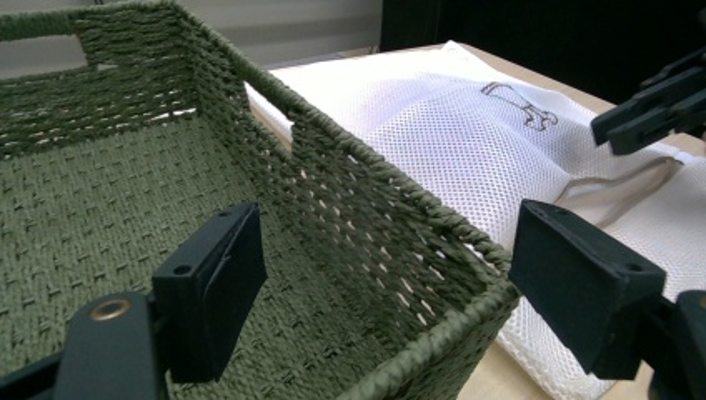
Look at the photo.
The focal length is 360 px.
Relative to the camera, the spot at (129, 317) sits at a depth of 6.0 cm.
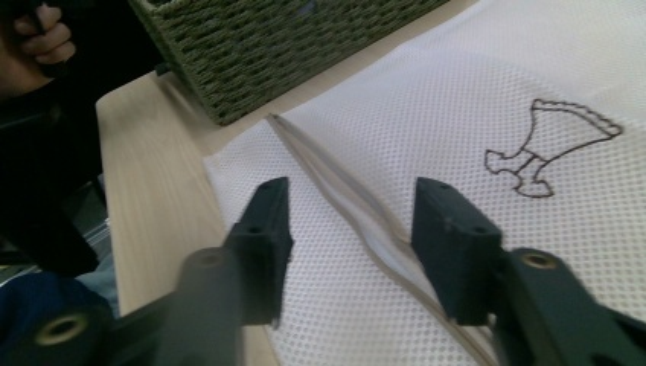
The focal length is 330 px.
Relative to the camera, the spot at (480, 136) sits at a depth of 23.3 cm.
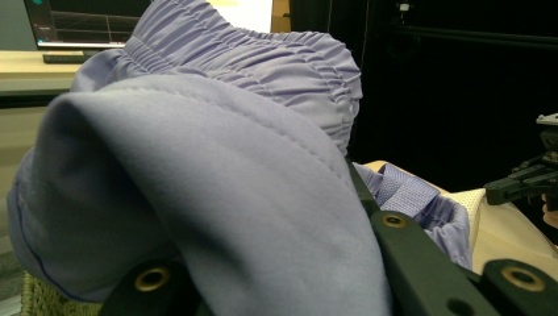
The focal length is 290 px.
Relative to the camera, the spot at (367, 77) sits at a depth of 153.1 cm.
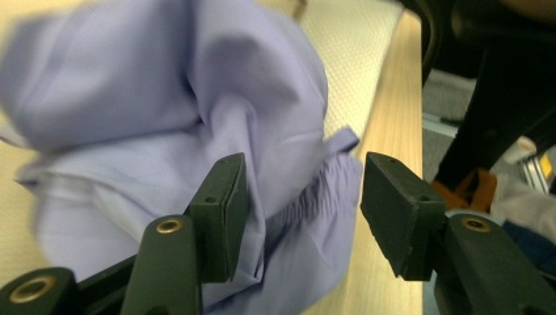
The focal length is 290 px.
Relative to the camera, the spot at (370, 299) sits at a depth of 16.3 cm.
